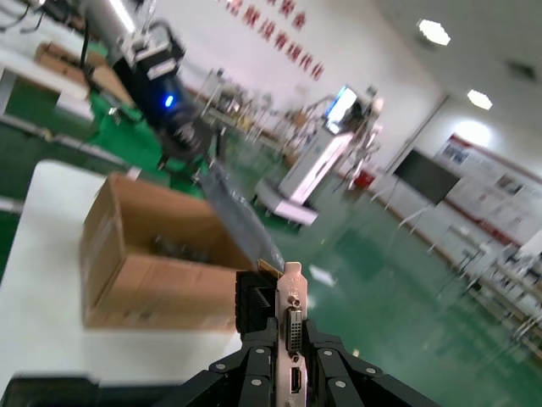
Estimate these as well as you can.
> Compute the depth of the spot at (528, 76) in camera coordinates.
Roughly 5.27 m
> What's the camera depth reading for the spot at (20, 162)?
Roughly 1.95 m
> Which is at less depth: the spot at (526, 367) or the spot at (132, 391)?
The spot at (132, 391)
